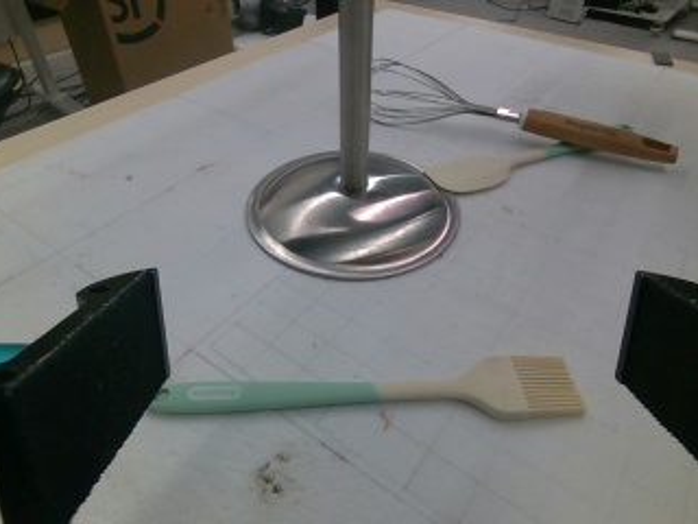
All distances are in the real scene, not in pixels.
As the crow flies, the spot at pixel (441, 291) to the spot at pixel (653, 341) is 190 mm.
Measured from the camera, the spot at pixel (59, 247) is 296 mm away.
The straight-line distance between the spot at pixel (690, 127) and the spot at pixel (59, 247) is 531 mm.
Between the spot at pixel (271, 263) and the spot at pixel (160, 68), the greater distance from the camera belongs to the spot at pixel (160, 68).
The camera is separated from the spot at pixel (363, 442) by 206 mm.
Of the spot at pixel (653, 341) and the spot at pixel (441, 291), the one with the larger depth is the spot at pixel (441, 291).
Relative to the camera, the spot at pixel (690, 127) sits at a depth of 437 mm.
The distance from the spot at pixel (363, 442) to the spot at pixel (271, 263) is 127 mm.
